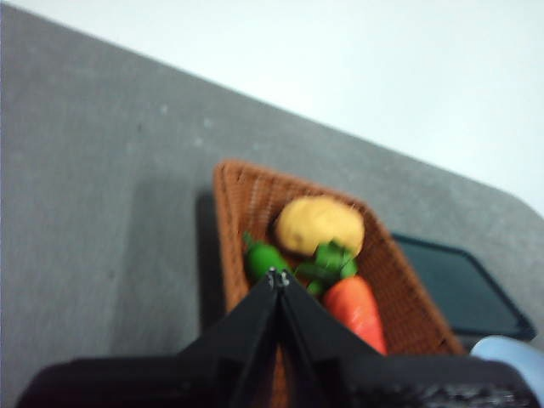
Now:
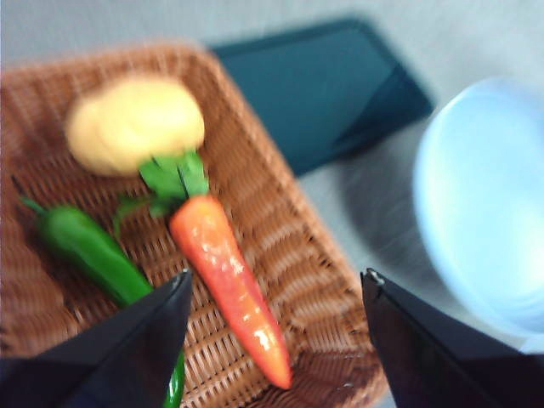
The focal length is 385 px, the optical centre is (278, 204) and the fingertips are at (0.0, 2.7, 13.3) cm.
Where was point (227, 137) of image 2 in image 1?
[374, 259]
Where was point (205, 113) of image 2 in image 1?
[364, 240]
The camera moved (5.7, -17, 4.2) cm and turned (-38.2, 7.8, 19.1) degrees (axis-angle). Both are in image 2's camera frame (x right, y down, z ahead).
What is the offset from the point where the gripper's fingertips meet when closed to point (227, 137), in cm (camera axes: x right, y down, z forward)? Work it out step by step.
In image 1: (374, 259)
Lens distortion: small
Without the rotation = (374, 259) rotated by (38.2, -7.8, -19.1) degrees = (296, -45)
Parallax in y = -45 - 137 = -182 px
Pixels from centre = -45 - 204 = -249 px
Depth = (focal length · move down - pixels from centre · move ahead) / parallax = (385 · (-17) - (-249) · 4.2) / (-182) = (-6545 - (-1045.8)) / (-182) = -5499.2 / (-182) = 30.2 cm
Right of the camera = (x - centre x) · depth / focal length = (227 - 278) · 30.2 / 385 = -4.0 cm
Down from the camera = (y - centre y) · depth / focal length = (137 - 204) · 30.2 / 385 = -5.3 cm
Offset = (right, down, depth) - fingertips = (-4.0, -5.3, 30.2) - (0.0, 2.7, 13.3) = (-4.0, -8.0, 16.9) cm
Between the fingers? no
